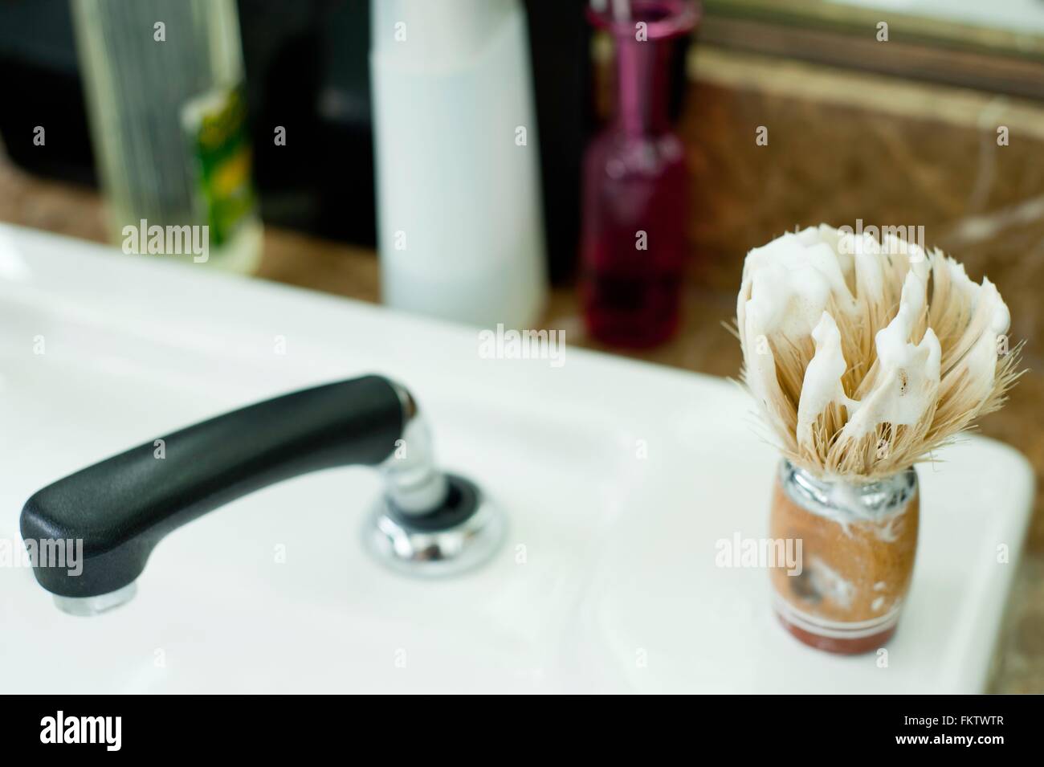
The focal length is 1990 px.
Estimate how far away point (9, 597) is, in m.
0.646
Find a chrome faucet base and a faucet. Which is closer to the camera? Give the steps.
Chrome faucet base: at (438, 534), depth ≈ 65.1 cm
Faucet: at (250, 463), depth ≈ 58.3 cm
Depths: 58.3 < 65.1
Answer: faucet
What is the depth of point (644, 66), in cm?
68.5
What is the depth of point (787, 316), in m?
0.535
